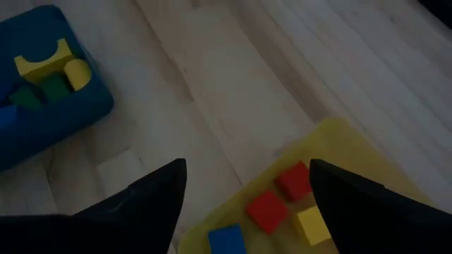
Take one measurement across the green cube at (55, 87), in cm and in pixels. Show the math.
Actual span ≈ 2.7 cm
Edges: (44, 93), (64, 83)
Span in the image = √((64 − 44)² + (93 − 83)²) = 22 px
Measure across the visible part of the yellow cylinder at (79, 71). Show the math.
Actual span ≈ 2.7 cm
Edges: (68, 78), (89, 67)
Span in the image = √((89 − 68)² + (78 − 67)²) = 24 px
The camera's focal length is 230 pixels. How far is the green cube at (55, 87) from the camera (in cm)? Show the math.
Distance = focal length × actual span / span in the image = 230 × 2.7 / 22 = 28.2 cm
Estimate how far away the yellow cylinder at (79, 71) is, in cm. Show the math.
Distance = focal length × actual span / span in the image = 230 × 2.7 / 24 = 25.9 cm
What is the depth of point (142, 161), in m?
0.26
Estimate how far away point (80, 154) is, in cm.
26.0
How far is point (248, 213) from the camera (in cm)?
22.2
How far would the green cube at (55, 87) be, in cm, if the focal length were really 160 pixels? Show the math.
Distance = focal length × actual span / span in the image = 160 × 2.7 / 22 = 19.6 cm
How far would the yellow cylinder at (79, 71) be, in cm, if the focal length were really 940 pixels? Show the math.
Distance = focal length × actual span / span in the image = 940 × 2.7 / 24 = 105.8 cm
